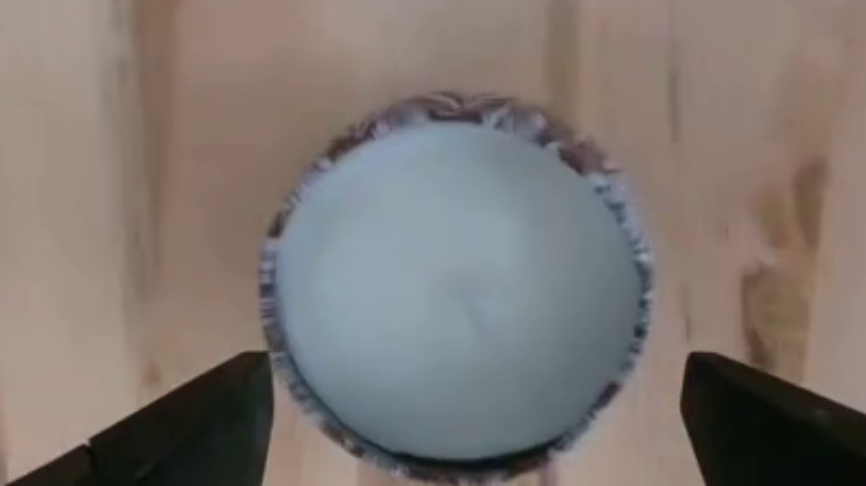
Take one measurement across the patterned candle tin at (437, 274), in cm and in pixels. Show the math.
True span ≈ 6.0 cm
Opposite edges: (300, 179), (612, 396)
Span in pixels = √((612 - 300)² + (396 - 179)²) = 380 px
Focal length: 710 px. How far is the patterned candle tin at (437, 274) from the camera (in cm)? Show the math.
Depth = focal length · true span / span in pixels = 710 · 6.0 / 380 = 11.2 cm
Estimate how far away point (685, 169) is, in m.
0.132
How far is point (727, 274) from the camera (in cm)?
13.5
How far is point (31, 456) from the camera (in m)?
0.169
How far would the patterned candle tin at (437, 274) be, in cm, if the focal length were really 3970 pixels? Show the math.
Depth = focal length · true span / span in pixels = 3970 · 6.0 / 380 = 62.7 cm
